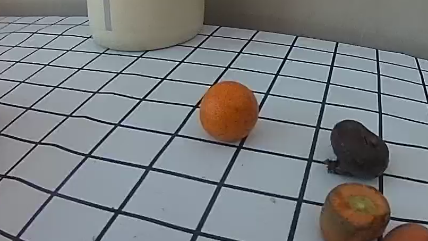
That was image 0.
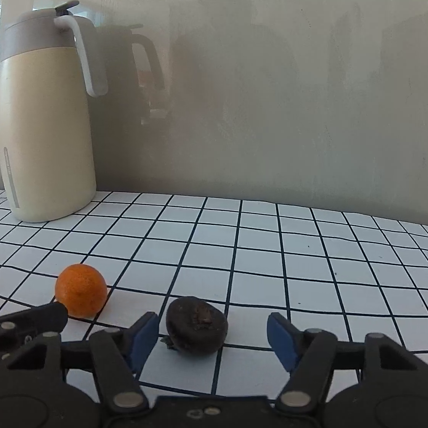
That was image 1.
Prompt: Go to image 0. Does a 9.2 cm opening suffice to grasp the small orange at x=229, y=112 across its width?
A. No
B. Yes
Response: B.

